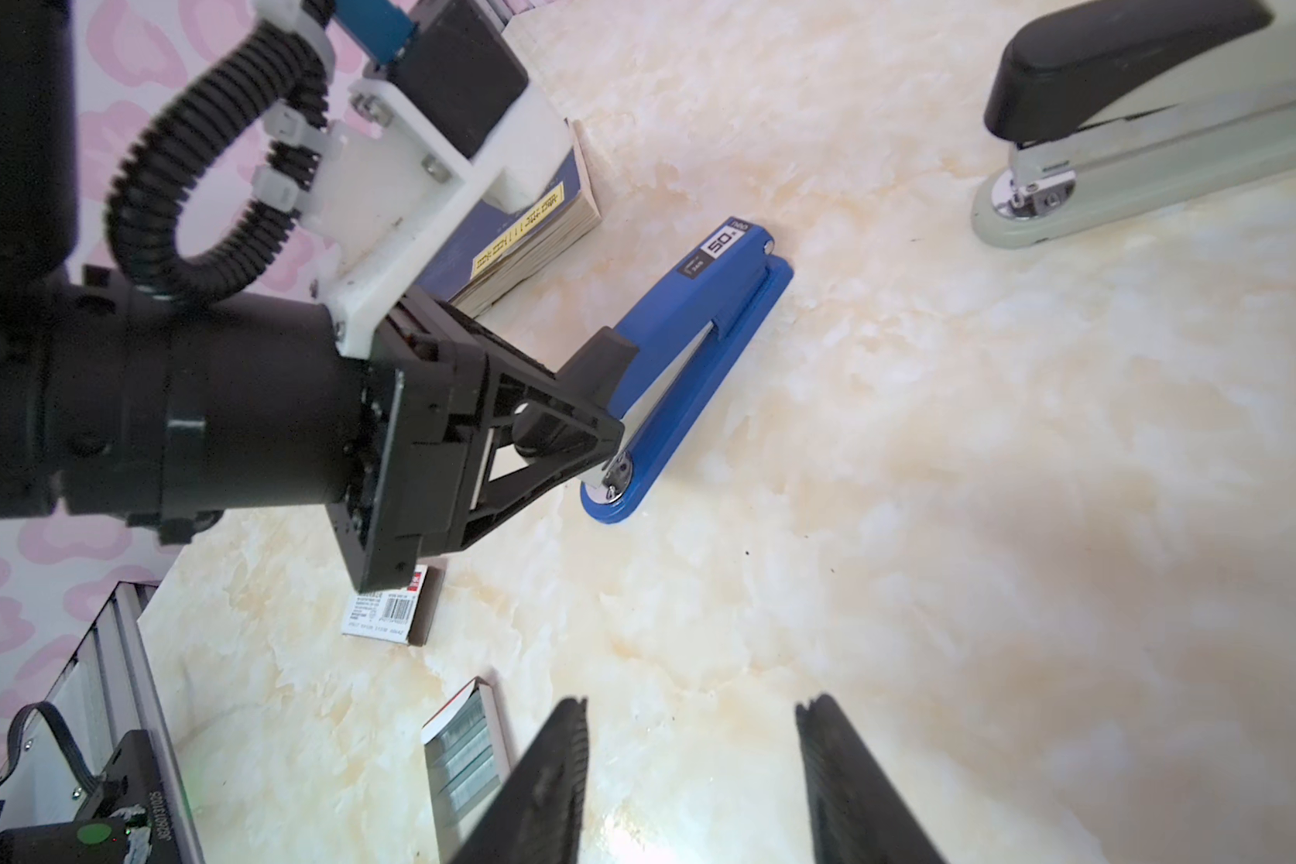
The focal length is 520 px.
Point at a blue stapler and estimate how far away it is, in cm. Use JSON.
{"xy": [698, 301], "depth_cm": 23.1}
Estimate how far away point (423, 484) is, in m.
0.140
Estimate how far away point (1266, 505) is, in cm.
14.7
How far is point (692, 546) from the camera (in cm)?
23.1
